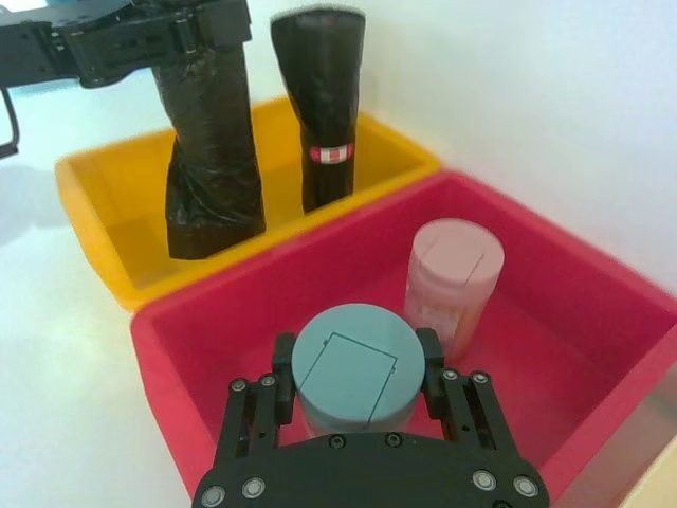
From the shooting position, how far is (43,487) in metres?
0.218

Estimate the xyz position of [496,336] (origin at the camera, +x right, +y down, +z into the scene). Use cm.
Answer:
(10.4, 5.4, 27.5)

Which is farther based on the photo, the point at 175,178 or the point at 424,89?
the point at 424,89

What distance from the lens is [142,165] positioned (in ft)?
1.125

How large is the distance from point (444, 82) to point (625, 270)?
0.167 meters

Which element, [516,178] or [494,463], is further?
[516,178]

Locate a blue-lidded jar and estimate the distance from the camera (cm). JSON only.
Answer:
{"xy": [349, 365], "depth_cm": 14.6}

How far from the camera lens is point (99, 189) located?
328 mm

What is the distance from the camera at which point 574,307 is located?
0.256 m

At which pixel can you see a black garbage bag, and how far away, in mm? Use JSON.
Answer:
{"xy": [212, 160], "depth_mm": 238}

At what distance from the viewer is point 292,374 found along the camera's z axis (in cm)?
14.8

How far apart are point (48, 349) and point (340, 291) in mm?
197

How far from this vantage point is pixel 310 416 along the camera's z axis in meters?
0.145

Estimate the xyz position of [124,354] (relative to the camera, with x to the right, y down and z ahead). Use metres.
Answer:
(-0.140, 0.065, 0.267)

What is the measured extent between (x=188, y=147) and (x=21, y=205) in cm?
24.2

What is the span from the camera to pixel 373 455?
0.100 metres

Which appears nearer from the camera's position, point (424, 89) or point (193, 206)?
point (193, 206)

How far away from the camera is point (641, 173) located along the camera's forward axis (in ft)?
0.708

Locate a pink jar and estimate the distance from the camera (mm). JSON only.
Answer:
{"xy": [456, 276], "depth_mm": 210}

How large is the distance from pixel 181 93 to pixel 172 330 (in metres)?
0.123
